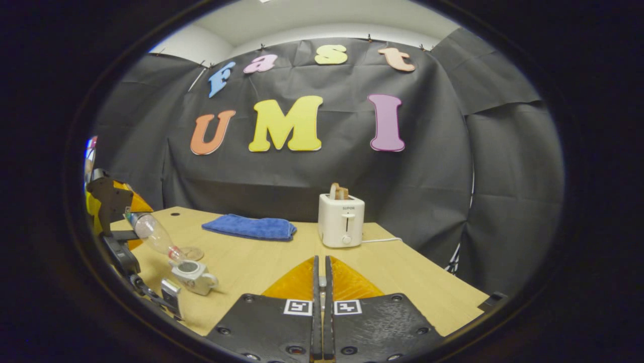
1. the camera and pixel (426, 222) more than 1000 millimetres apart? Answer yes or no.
no
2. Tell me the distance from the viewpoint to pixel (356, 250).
483 millimetres from the camera.
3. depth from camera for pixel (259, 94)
It's about 748 millimetres away.
